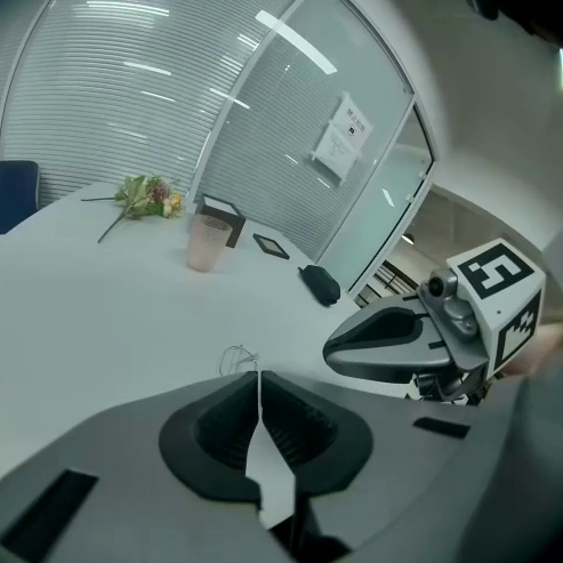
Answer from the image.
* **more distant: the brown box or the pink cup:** the brown box
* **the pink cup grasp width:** 6.2 centimetres
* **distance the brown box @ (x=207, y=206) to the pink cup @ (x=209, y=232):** 17.7 centimetres
